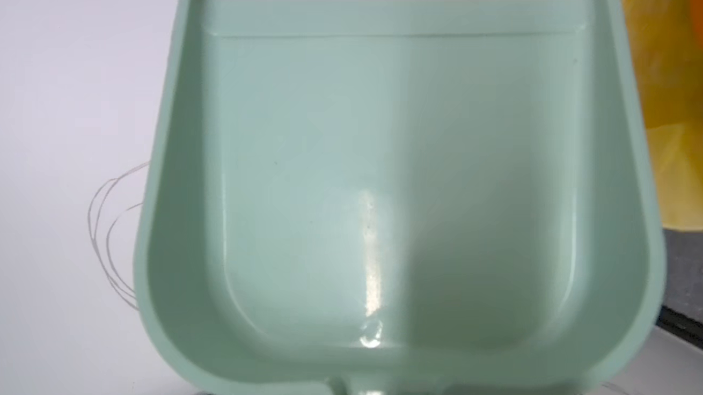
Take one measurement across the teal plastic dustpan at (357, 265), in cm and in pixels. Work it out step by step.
Physical size ≈ 13.5 cm
Edge pixels: (136, 269), (663, 261)
Size in pixels = √((663 − 136)² + (269 − 261)²) = 527 px
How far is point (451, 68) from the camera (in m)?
0.127
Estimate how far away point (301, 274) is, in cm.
12.2
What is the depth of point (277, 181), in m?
0.126
